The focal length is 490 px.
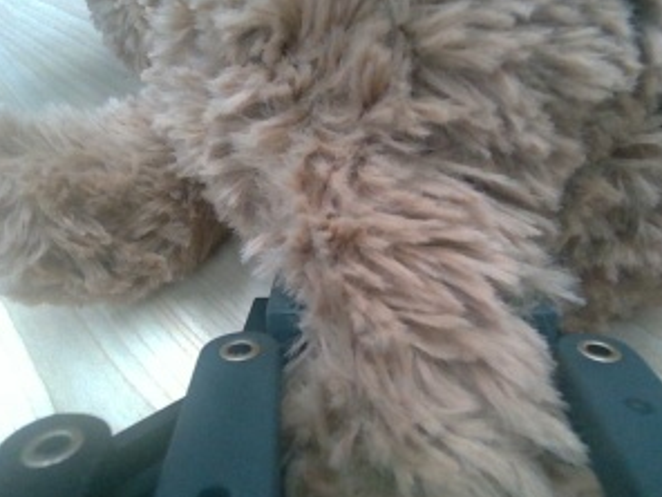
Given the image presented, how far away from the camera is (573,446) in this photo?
0.198 feet

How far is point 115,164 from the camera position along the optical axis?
0.121 meters

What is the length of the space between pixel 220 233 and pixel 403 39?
9.3 centimetres

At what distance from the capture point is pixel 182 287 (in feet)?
0.476

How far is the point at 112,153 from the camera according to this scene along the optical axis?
0.122 metres

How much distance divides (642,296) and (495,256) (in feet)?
0.140

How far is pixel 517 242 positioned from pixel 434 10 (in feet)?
0.120

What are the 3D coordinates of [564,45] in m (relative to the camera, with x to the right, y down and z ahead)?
(0.034, -0.029, 0.068)

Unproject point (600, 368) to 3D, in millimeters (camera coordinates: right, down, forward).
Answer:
(38, 17, 67)

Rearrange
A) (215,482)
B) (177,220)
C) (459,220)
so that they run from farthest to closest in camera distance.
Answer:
(177,220), (459,220), (215,482)

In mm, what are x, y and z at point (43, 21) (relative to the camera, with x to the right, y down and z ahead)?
(-176, -139, 301)

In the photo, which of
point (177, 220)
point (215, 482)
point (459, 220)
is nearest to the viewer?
point (215, 482)

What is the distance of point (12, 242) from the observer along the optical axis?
0.111 metres

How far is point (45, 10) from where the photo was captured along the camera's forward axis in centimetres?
31.1

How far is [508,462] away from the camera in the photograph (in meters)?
0.060

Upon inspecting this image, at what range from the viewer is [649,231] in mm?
83

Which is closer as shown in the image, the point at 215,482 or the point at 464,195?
the point at 215,482

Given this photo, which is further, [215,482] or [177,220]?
[177,220]

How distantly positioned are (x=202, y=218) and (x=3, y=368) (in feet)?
0.258

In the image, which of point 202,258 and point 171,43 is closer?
point 171,43

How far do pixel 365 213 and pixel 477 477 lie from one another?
3.8 cm

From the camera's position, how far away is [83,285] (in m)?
0.121
